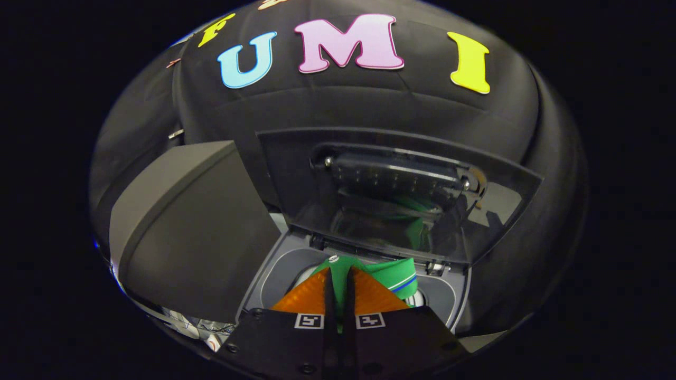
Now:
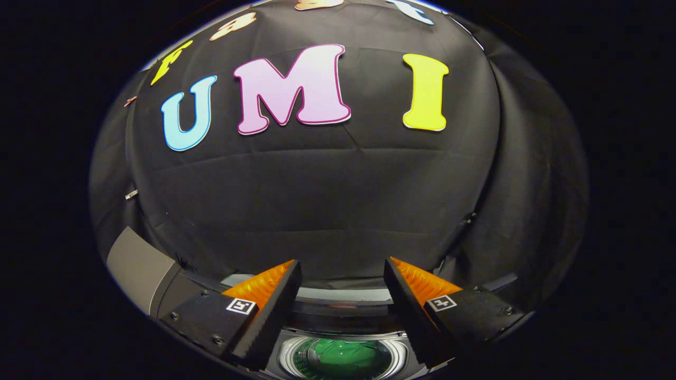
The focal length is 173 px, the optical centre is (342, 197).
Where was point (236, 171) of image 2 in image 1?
[293, 103]
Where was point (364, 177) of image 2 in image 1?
[413, 119]
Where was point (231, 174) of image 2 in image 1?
[288, 106]
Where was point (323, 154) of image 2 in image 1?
[378, 94]
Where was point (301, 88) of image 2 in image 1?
[359, 41]
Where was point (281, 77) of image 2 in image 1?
[340, 33]
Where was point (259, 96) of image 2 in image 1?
[320, 45]
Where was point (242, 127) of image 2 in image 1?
[303, 67]
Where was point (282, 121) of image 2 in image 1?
[341, 64]
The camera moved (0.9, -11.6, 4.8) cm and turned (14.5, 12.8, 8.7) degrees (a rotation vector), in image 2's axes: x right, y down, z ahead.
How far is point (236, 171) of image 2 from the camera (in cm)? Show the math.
In image 1: (293, 103)
Lens distortion: too large to triangulate
Depth by eye ≈ 51.4 cm
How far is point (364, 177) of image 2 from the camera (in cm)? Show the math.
In image 1: (413, 119)
Lens distortion: too large to triangulate
Depth by eye ≈ 55.1 cm
